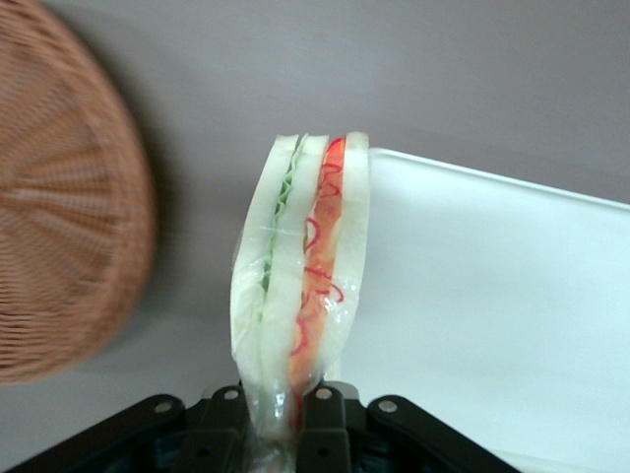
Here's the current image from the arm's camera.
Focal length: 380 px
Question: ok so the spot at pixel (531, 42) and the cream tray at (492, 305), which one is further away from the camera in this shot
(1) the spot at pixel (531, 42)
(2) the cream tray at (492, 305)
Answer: 2

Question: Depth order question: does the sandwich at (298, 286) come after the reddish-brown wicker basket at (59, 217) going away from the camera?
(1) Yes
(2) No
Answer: 2

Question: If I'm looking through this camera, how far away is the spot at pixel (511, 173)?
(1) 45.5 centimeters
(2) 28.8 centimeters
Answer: 2

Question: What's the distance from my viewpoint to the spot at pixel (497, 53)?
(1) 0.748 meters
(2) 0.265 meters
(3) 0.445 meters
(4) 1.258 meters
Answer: 2

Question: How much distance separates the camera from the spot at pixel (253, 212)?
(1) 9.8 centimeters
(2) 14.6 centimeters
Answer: 2

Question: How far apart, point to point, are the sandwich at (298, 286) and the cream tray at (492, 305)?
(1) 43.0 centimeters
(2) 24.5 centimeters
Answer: 2

